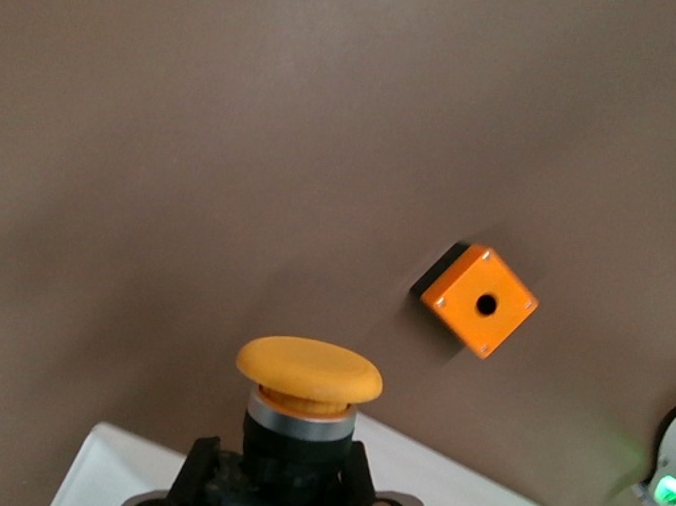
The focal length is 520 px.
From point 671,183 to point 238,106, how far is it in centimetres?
46.1

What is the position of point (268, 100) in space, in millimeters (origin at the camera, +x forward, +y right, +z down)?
(469, -63, -138)

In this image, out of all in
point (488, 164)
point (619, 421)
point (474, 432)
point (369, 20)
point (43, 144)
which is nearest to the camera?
point (43, 144)

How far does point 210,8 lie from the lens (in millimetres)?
447

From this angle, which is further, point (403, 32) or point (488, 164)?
point (488, 164)

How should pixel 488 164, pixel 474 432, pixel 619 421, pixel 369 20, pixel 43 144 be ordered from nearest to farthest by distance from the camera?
pixel 43 144 < pixel 369 20 < pixel 488 164 < pixel 474 432 < pixel 619 421

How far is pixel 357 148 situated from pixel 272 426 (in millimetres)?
394

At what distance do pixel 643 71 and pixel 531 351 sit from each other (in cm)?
30.7

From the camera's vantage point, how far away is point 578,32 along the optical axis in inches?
20.42

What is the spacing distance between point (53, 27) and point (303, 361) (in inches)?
16.83

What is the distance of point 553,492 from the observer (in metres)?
0.603

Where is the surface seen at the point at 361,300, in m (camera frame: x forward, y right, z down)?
(0.516, 0.023, 0.048)

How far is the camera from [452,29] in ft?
1.618

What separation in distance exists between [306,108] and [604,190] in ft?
1.065

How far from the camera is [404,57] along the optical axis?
48.8cm

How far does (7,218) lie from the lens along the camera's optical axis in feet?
1.433

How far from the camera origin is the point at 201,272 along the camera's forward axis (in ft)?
1.572

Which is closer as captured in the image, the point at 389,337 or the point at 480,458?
the point at 389,337

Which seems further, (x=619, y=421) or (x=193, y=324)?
(x=619, y=421)

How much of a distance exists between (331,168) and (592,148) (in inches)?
10.76

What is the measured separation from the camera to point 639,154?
1.818 feet

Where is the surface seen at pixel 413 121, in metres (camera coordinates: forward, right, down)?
(0.499, 0.071, -0.125)

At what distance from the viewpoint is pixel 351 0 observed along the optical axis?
1.544 feet
